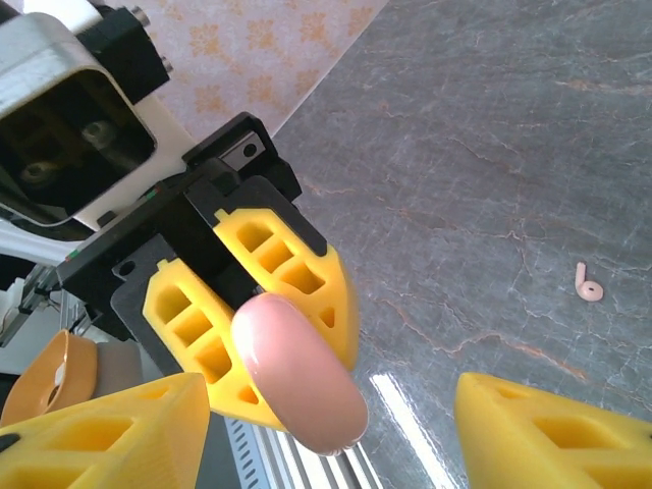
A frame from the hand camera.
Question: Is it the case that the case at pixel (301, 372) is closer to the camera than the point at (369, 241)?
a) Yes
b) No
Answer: a

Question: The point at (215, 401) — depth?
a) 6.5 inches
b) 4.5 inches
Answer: b

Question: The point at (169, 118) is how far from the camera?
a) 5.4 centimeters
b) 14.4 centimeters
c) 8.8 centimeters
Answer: b

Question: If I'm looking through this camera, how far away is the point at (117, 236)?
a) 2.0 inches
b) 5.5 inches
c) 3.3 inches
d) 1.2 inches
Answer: b

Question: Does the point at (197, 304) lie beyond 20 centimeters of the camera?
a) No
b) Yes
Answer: a

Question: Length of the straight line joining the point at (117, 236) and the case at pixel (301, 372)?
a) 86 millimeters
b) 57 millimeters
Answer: a

